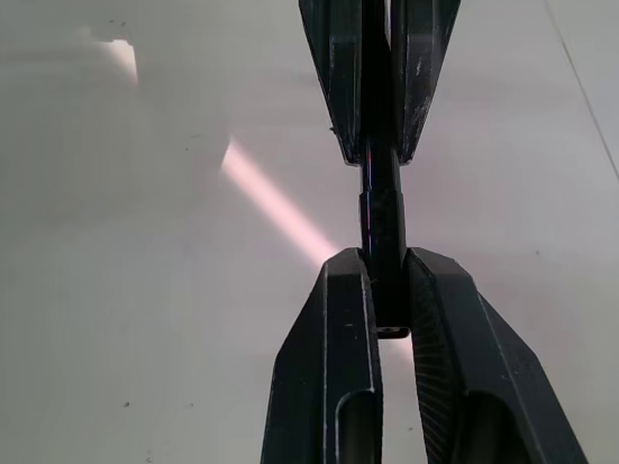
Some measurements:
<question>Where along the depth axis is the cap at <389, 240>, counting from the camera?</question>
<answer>Depth: 10 centimetres.</answer>
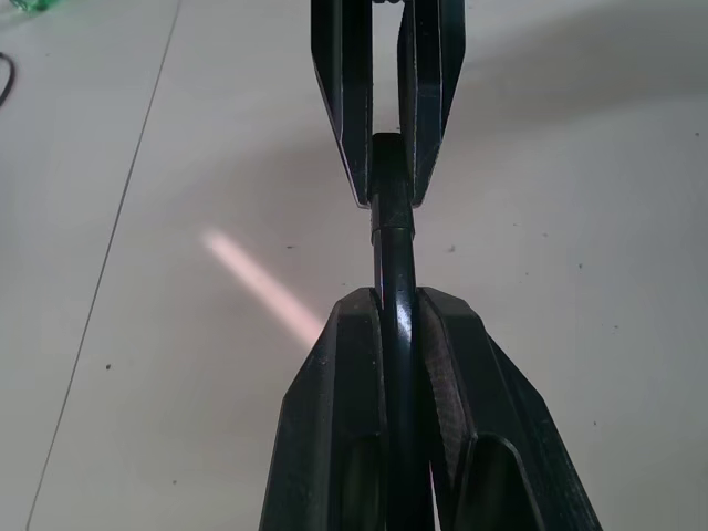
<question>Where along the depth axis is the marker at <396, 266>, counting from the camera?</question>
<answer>Depth: 10 centimetres.</answer>
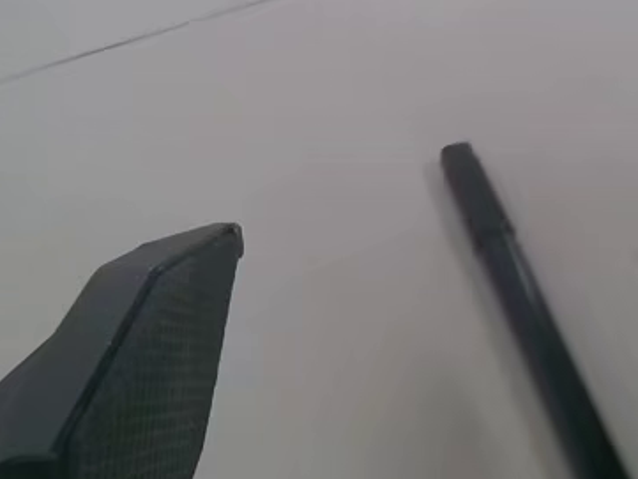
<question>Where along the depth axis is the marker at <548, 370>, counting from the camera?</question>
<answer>Depth: 15 centimetres.</answer>
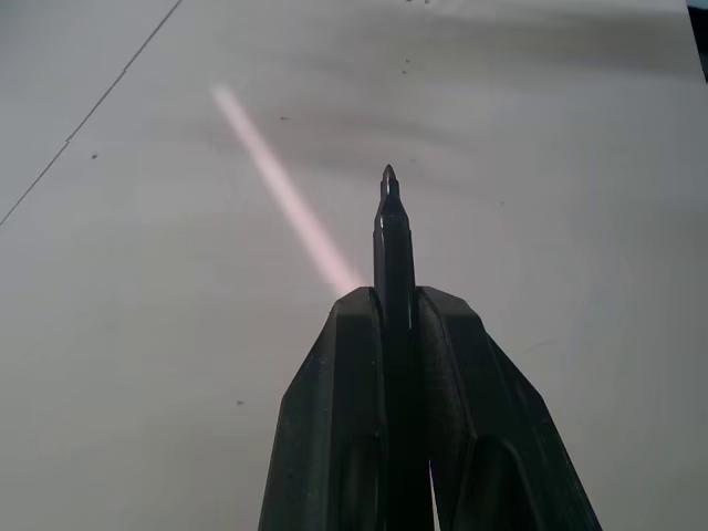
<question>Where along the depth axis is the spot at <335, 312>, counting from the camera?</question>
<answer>Depth: 8 centimetres.</answer>
